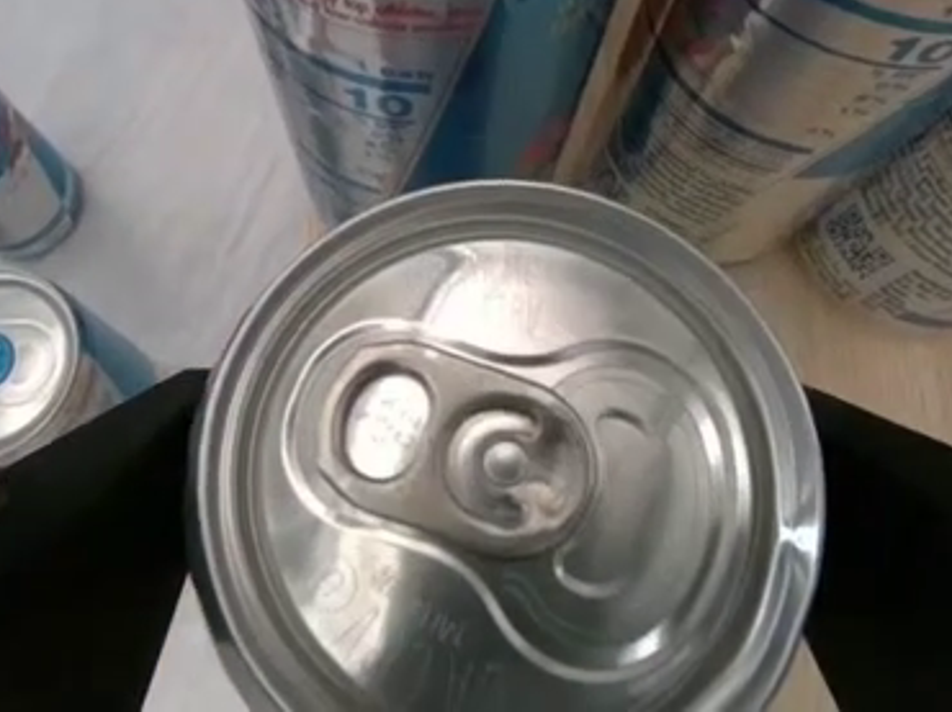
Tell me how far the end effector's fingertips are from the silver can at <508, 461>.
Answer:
about 3.9 cm
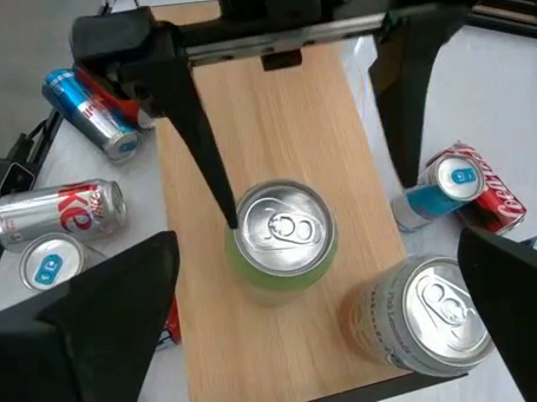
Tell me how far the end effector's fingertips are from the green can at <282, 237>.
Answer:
about 9.2 cm
